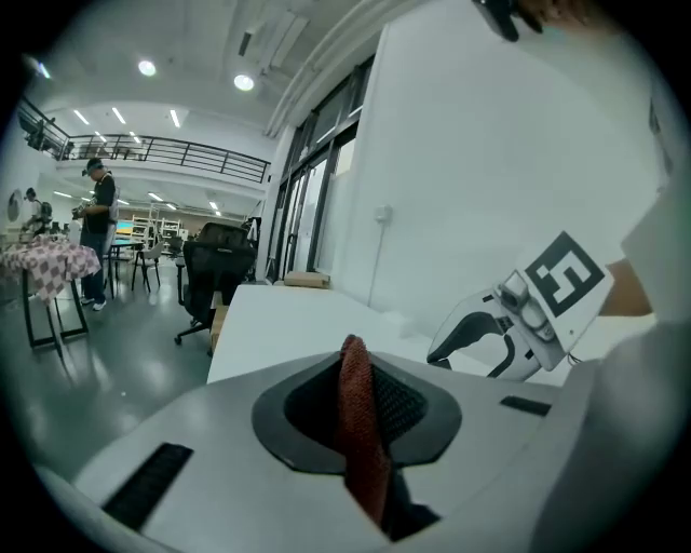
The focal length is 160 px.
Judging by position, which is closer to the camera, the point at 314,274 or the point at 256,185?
the point at 314,274

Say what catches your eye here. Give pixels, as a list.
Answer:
- red-brown cloth [363,432]

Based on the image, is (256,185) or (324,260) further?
(256,185)

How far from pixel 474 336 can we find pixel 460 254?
0.447m

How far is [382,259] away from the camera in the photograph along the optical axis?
2.677 ft

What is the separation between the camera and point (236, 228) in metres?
0.955

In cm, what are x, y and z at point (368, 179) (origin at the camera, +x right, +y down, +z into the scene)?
(13.2, -59.4, 93.6)

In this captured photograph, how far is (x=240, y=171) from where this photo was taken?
3450 mm

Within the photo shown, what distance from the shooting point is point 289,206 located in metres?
2.987

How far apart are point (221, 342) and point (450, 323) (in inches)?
16.24

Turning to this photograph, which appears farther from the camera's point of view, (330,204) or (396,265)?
(330,204)

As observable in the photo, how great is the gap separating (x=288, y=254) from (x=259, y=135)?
13.230ft

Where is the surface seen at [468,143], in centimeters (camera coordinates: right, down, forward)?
(50.2, -54.9, 47.4)

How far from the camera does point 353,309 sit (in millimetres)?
737

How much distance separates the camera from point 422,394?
0.169 feet

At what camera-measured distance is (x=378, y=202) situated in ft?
2.845

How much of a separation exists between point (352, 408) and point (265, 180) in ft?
17.150

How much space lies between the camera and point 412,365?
0.081 meters
